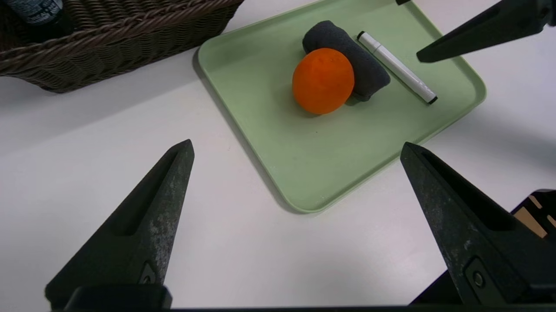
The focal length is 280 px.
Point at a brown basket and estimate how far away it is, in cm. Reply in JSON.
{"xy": [136, 31], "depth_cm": 26.6}
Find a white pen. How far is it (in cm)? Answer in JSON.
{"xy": [388, 60], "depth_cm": 41.4}
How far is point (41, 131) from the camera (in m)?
0.311
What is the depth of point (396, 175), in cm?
36.7
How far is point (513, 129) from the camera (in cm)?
42.9
